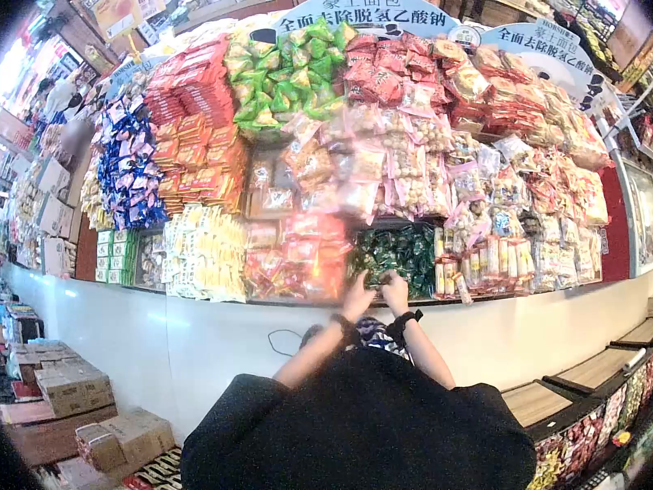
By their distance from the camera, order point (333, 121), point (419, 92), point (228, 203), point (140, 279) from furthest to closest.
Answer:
point (140, 279) > point (228, 203) > point (333, 121) > point (419, 92)

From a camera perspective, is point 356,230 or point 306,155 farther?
point 356,230

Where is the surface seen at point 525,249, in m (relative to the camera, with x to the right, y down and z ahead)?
(0.598, 0.017, 0.581)

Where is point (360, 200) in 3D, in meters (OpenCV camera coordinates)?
(0.087, -0.114, 0.628)

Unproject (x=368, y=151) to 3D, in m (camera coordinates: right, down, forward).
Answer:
(0.104, -0.234, 0.592)

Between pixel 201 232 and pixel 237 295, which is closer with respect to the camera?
pixel 201 232

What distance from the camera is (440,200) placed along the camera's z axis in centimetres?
61.3

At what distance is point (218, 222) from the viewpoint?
69.7 cm

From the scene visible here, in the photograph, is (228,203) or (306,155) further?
(228,203)

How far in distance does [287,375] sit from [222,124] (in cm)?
68.6

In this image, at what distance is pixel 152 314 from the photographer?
1.69 meters

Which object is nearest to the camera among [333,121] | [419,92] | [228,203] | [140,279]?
[419,92]

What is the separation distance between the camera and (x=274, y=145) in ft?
2.46

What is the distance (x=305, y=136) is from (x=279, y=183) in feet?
0.68

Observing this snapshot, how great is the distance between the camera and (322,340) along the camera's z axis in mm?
501

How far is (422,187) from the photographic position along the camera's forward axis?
1.969 feet

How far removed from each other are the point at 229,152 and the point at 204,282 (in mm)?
373

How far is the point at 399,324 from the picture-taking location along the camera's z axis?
1.886 feet

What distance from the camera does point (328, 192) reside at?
0.67 m

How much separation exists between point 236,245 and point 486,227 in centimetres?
75.9

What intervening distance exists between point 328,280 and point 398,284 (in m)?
0.19

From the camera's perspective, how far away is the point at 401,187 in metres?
0.61

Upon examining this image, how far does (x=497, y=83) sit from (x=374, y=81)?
37.9 cm
